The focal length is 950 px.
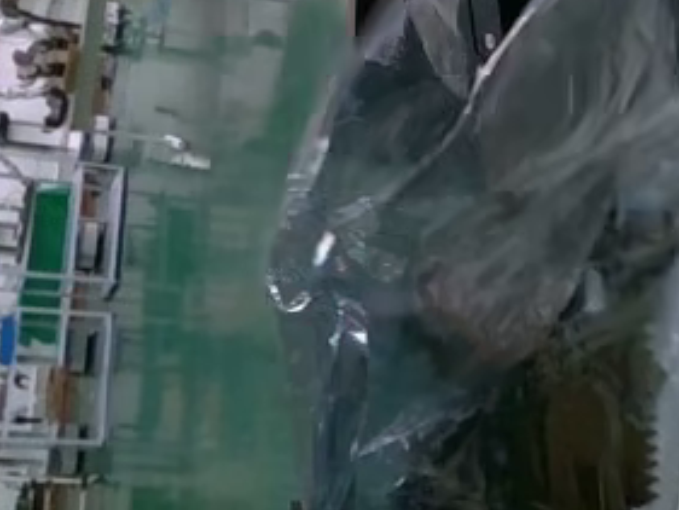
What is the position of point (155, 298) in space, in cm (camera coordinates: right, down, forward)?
(-99.2, 23.0, 509.5)

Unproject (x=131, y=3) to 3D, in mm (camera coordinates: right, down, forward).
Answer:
(-1468, -1774, 6520)

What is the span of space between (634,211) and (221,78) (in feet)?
14.801

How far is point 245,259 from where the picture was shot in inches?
150.26

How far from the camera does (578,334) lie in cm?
19.4

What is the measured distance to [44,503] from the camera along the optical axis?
609.3 centimetres

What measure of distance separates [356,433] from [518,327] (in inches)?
1.49

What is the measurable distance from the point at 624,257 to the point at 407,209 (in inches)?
1.79

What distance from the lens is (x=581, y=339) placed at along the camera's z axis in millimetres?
195

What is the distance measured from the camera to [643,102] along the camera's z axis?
0.196 m

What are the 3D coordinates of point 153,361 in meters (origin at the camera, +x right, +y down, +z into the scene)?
(-0.983, 0.555, 4.999)

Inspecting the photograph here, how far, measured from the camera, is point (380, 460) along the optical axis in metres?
0.183

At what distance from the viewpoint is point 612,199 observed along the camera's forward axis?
19.3cm

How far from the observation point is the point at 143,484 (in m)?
4.938

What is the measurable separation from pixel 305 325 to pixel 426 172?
0.128 ft

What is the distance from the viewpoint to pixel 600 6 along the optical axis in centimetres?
19.9

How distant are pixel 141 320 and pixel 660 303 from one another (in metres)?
5.267

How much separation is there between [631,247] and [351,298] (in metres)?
0.059
